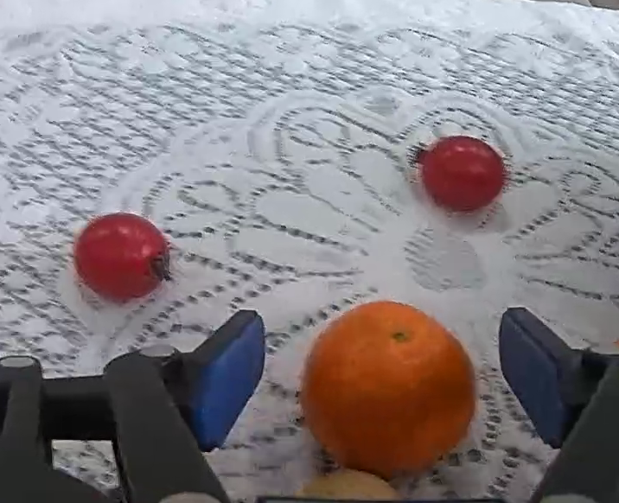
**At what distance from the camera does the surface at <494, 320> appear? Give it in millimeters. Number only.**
214

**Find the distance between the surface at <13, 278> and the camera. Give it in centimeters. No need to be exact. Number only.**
21

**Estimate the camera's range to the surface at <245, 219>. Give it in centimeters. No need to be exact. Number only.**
24

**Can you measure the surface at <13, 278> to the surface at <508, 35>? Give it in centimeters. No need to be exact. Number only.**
34

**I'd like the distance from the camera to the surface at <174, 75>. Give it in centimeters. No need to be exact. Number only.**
32

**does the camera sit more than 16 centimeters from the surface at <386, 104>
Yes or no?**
Yes.

